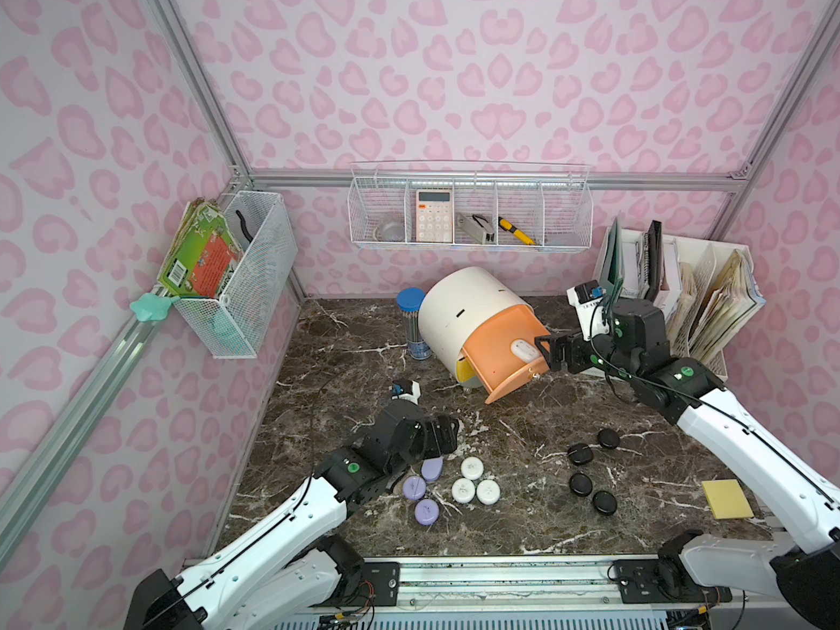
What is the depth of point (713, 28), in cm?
76.4
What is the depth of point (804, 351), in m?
0.854
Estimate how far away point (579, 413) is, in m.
0.976
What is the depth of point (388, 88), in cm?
84.5
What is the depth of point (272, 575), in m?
0.476
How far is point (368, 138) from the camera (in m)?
0.917
